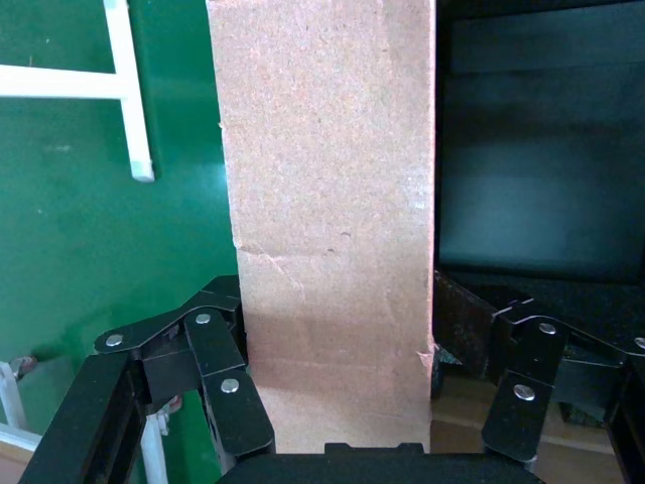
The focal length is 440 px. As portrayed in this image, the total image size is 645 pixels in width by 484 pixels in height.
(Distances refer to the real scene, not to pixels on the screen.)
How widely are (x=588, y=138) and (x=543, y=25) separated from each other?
9.9 cm

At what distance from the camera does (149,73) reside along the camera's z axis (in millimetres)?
1128

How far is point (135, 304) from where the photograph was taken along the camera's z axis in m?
1.499

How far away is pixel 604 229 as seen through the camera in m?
0.388

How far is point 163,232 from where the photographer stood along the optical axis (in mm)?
1321

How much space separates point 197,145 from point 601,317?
1.039m

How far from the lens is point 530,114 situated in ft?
1.237

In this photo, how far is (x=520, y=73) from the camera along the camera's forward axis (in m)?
0.368

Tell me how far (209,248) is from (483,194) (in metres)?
0.999

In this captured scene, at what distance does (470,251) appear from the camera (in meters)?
0.435

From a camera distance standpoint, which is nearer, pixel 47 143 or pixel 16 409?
pixel 47 143

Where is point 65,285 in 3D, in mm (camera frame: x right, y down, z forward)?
(-954, 163, 1594)

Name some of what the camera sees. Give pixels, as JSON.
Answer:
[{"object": "small cardboard box", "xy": [330, 201]}]

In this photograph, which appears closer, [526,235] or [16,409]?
[526,235]

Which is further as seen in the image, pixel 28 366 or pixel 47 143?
pixel 28 366

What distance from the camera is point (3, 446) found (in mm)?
1278

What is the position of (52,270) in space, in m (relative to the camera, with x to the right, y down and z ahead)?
(-0.992, 0.106, 1.583)

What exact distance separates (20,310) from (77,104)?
39.04 inches
